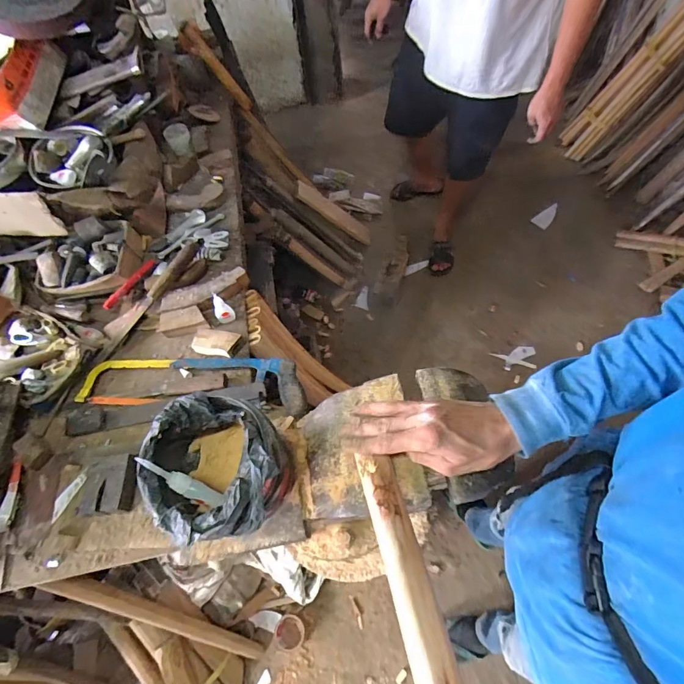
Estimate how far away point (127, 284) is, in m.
0.851
